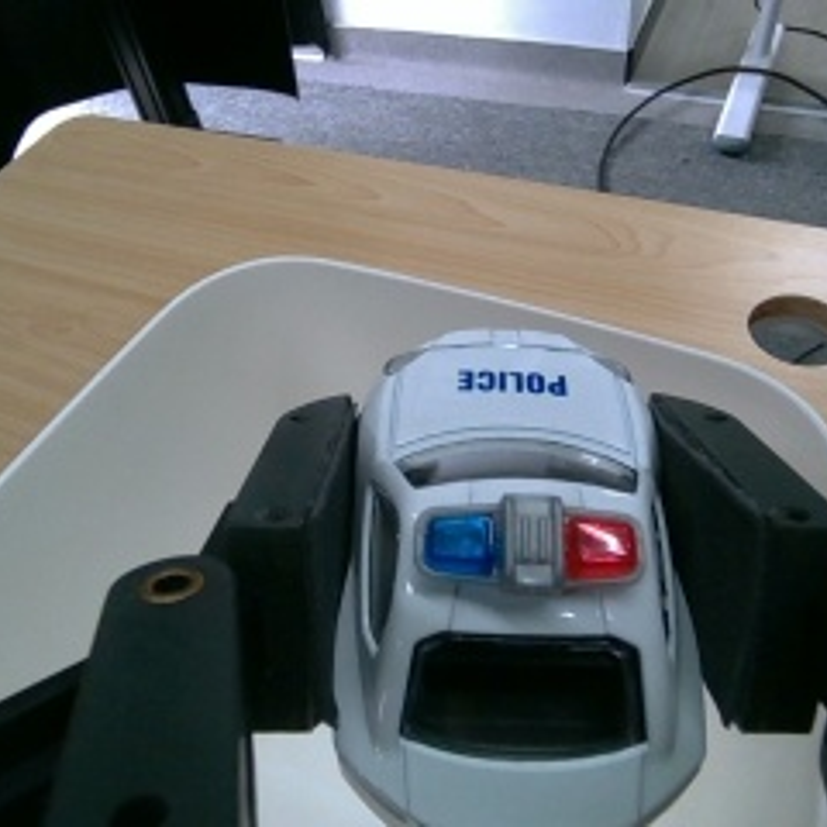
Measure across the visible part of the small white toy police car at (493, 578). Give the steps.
True size ≈ 3.7 cm
Endpoints: (349, 578), (677, 578)
Size in the image = 677 - 349 = 328 px
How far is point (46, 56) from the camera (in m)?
1.395
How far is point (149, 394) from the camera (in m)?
0.210
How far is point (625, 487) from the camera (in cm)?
8.7
